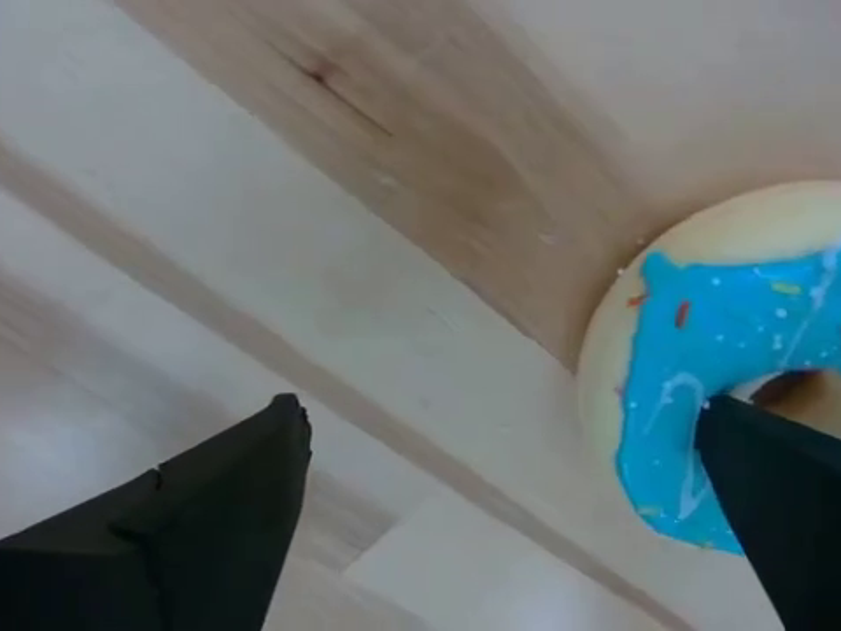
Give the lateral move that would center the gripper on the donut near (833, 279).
right: 0.053 metres
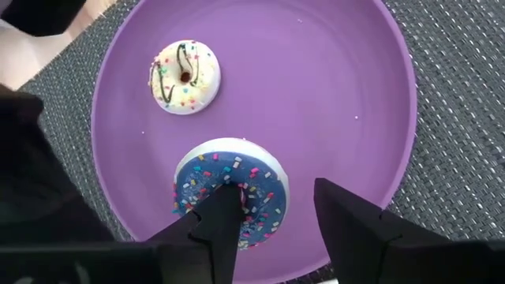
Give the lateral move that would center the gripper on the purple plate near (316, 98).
right: 0.027 metres
